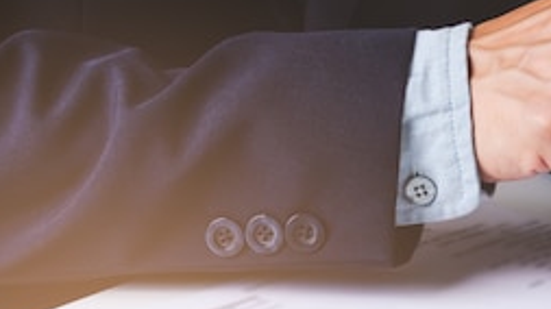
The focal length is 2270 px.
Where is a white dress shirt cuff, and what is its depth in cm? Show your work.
Location: (438, 131)
Edge pixels: (434, 220), (443, 29)
Span in the image = sqrt((443 - 434)^2 + (220 - 29)^2) = 191 px
Real span: about 7.4 cm
Depth = focal length * real span / span in the image = 2270 * 7.4 / 191 = 87.9 cm
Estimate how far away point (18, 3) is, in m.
0.99
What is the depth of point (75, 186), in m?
0.88
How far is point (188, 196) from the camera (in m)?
0.88
